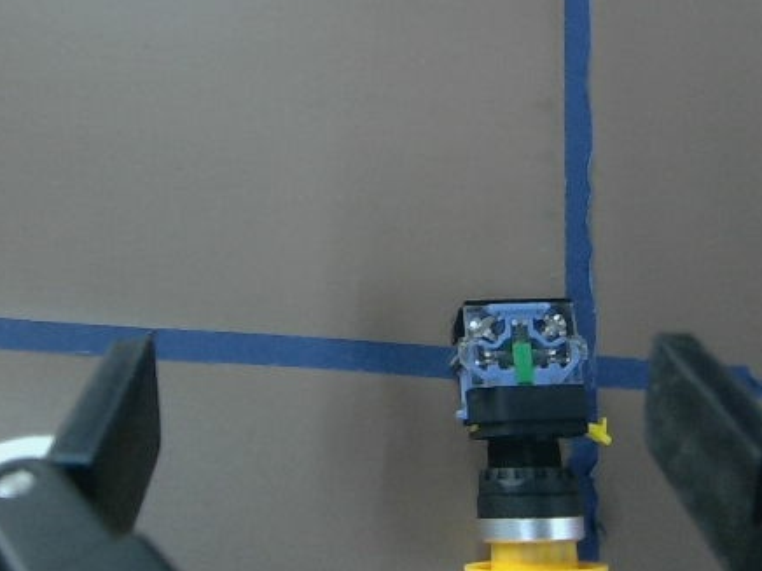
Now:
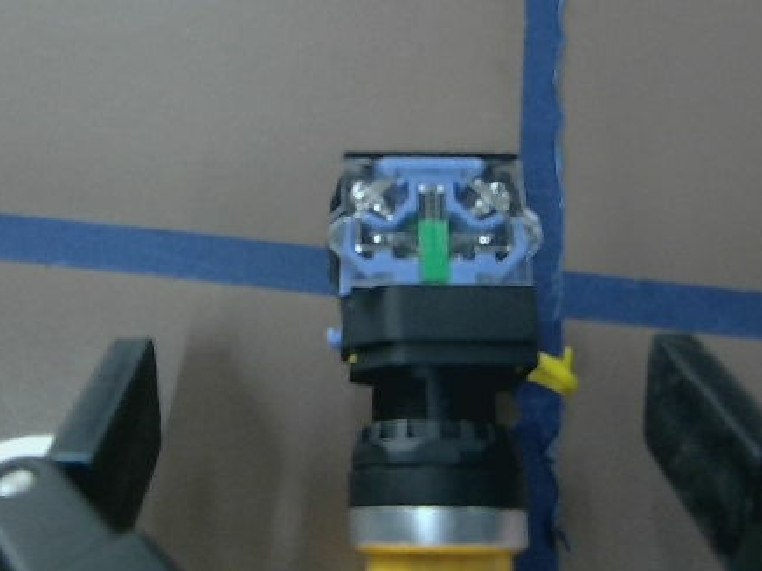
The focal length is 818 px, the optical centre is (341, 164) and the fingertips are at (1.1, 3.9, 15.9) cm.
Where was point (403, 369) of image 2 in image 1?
[508, 437]
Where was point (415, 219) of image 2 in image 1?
[510, 342]
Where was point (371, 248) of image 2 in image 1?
[485, 362]
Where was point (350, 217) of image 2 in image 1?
[470, 342]
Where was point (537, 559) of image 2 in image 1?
[587, 542]
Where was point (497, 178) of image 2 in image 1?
[557, 312]
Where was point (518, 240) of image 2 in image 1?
[573, 354]
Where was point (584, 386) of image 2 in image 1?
[614, 438]
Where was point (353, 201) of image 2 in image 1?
[472, 332]
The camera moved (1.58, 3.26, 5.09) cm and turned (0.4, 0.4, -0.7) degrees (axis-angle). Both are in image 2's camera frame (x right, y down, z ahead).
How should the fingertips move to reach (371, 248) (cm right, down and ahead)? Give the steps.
Same point in image 1: (485, 362)
Lens distortion: small
Corrected for the turn = (485, 362) rotated by (-0.4, -0.4, 0.7) degrees = (477, 370)
Parallax in y = 370 - 248 = 122 px
Pixels from centre = 370 - 164 = 206 px
Depth = (focal length × move down - pixels from centre × move ahead) / parallax = (818 × 3.26 - 206 × 5.09) / 122 = (2666.68 - 1048.54) / 122 = 1618.14 / 122 = 13.3 cm
Right of the camera = (x - centre x) × depth / focal length = (371 - 341) × 13.3 / 818 = 0.5 cm
Down from the camera = (y - centre y) × depth / focal length = (248 - 164) × 13.3 / 818 = 1.4 cm
From the fingertips = (right, down, depth) - fingertips = (0.5, 1.4, 13.3) - (1.1, 3.9, 15.9) = (-0.6, -2.5, -2.6) cm
Between the fingers? no
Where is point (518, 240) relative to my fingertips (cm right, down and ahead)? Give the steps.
Same point in image 1: (573, 354)
Lens distortion: small
Corrected for the turn = (573, 354) rotated by (-0.4, -0.4, 0.7) degrees = (565, 362)
Parallax in y = 362 - 240 = 122 px
Pixels from centre = 362 - 164 = 198 px
Depth = (focal length × move down - pixels from centre × move ahead) / parallax = (818 × 3.26 - 198 × 5.09) / 122 = (2666.68 - 1007.82) / 122 = 1658.86 / 122 = 13.6 cm
Right of the camera = (x - centre x) × depth / focal length = (518 - 341) × 13.6 / 818 = 2.9 cm
Down from the camera = (y - centre y) × depth / focal length = (240 - 164) × 13.6 / 818 = 1.3 cm
From the fingertips = (right, down, depth) - fingertips = (2.9, 1.3, 13.6) - (1.1, 3.9, 15.9) = (1.8, -2.6, -2.3) cm
Between the fingers? no
